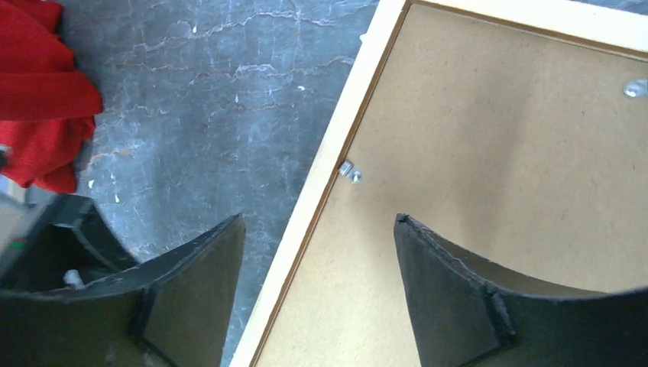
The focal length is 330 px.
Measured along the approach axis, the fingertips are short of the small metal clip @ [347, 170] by 61 millimetres.
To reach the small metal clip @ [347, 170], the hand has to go right.
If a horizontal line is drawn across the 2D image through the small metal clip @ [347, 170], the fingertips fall below it.
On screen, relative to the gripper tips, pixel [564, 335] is lower.
